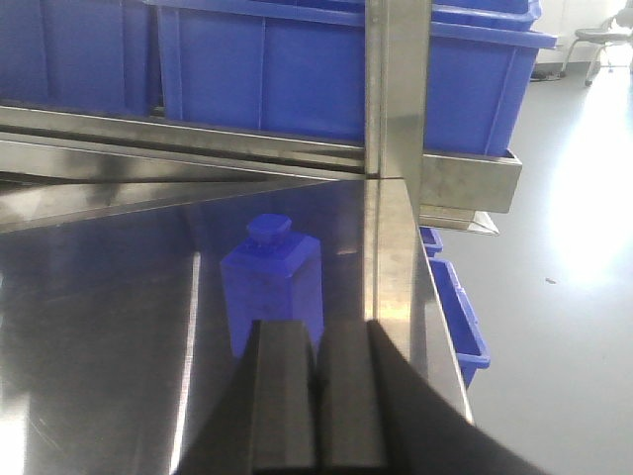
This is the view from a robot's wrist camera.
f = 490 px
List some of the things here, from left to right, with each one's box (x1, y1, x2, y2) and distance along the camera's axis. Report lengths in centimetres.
- blue plastic bin: [0, 0, 157, 116], 65.4 cm
- blue plastic bin: [147, 0, 365, 141], 59.6 cm
- blue plastic tray: [147, 0, 555, 156], 59.6 cm
- blue plastic bottle: [221, 214, 323, 357], 26.5 cm
- blue plastic bin: [424, 22, 556, 156], 58.9 cm
- blue plastic bin: [429, 258, 491, 387], 96.8 cm

